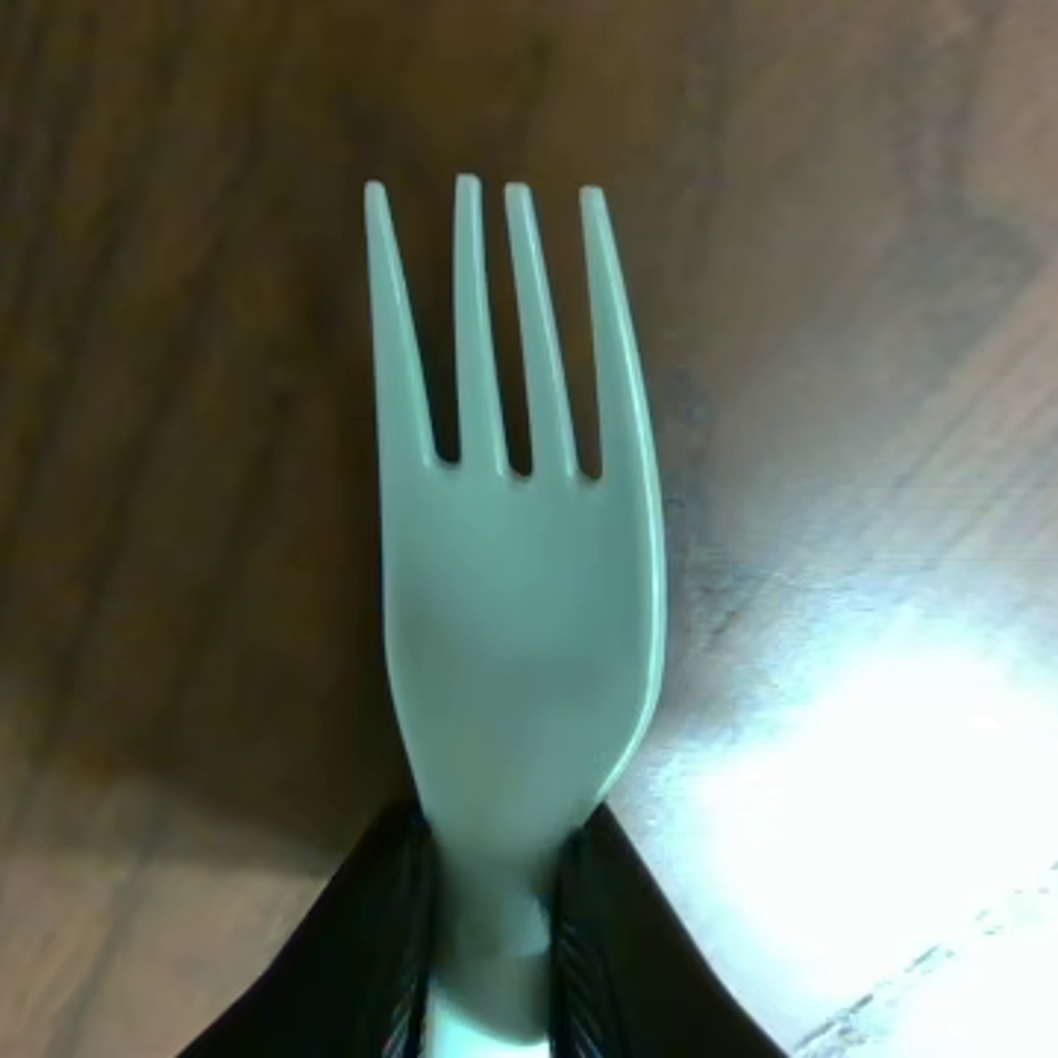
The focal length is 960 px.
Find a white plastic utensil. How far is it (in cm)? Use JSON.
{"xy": [527, 568], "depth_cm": 8.3}
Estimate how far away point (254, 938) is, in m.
0.10
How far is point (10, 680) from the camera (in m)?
0.09
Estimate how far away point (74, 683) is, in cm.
9.2
